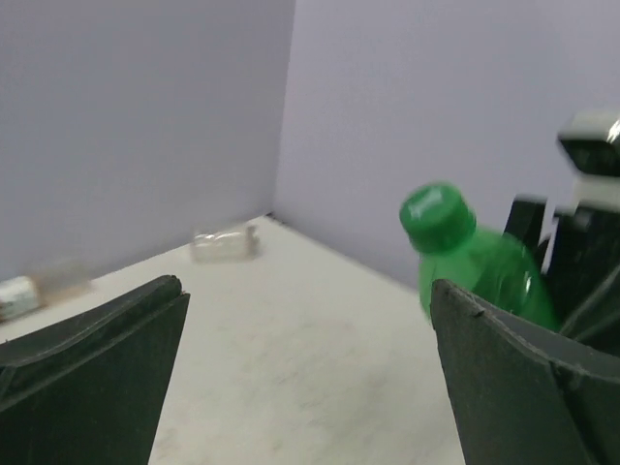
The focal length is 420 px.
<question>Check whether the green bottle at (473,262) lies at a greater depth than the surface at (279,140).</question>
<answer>No</answer>
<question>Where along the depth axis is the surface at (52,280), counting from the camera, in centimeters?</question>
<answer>I'd estimate 66.7 centimeters.</answer>
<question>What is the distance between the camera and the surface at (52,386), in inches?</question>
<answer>3.1 inches, roughly.</answer>
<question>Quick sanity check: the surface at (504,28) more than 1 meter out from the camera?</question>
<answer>No</answer>
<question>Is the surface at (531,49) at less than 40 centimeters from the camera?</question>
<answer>No</answer>
